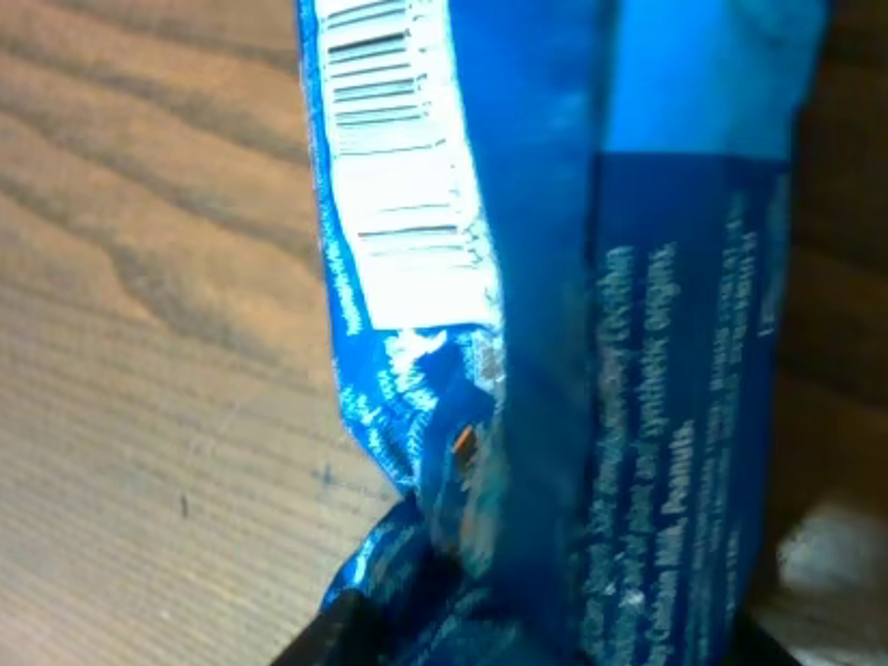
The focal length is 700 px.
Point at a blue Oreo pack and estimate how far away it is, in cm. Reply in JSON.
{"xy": [550, 136], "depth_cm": 5.2}
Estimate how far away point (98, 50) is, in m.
0.11
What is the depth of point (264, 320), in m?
0.11
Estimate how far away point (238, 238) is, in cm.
10.8
